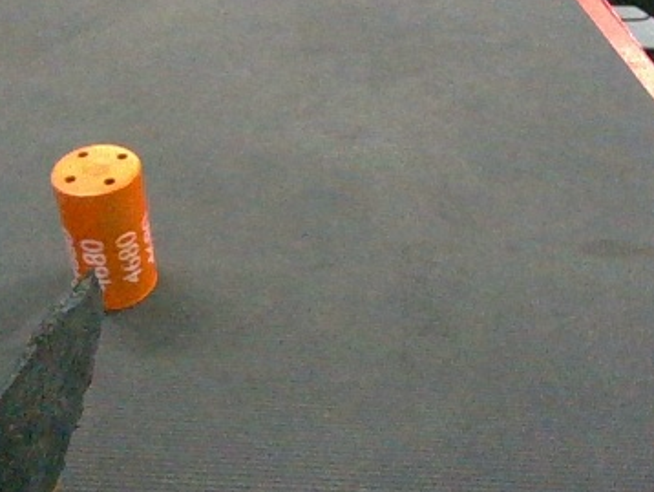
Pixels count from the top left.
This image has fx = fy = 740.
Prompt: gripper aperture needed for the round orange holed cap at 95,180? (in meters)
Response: 0.042m

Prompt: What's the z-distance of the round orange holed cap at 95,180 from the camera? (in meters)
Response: 0.370m

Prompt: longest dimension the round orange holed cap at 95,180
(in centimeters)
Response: 9.0cm

